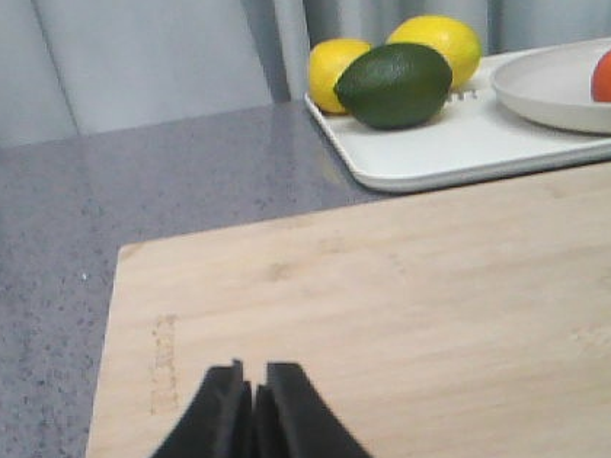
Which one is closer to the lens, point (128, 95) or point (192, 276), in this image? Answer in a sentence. Between point (128, 95) and point (192, 276), the one more in the foreground is point (192, 276).
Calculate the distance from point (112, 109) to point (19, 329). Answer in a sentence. The straight-line distance between point (112, 109) and point (19, 329) is 14.0 inches.
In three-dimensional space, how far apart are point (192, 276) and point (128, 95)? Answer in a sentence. Taking depth into account, point (192, 276) and point (128, 95) are 14.4 inches apart.
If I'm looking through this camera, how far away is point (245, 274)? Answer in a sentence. Looking through the camera, point (245, 274) is about 13.2 inches away.
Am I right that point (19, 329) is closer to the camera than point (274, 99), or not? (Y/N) Y
